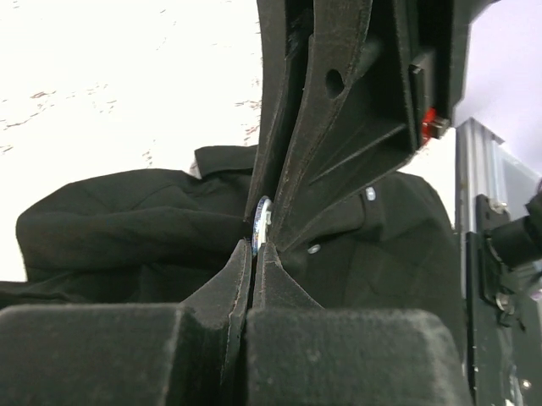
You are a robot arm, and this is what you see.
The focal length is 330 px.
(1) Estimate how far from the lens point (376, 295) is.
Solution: about 348mm
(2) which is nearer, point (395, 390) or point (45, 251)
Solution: point (395, 390)
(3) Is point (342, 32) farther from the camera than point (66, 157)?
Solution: no
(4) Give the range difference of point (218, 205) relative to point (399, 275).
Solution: about -85mm
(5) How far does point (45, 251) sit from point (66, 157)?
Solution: about 123mm
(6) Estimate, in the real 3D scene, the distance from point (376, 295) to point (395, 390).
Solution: about 342mm
